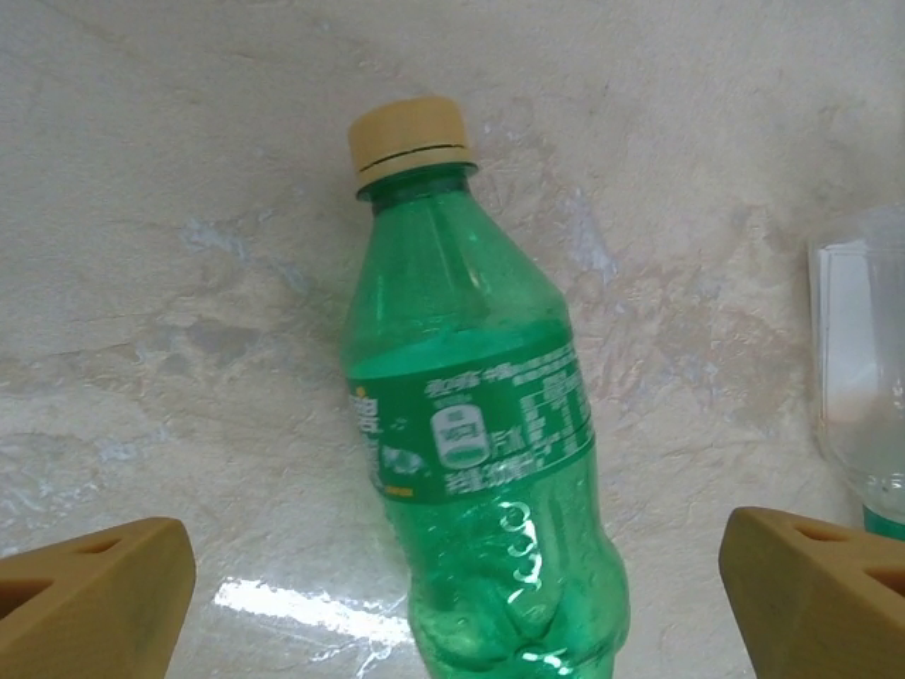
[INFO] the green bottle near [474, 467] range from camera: 12.0 centimeters
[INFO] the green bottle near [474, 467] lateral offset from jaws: 0.5 centimeters to the right
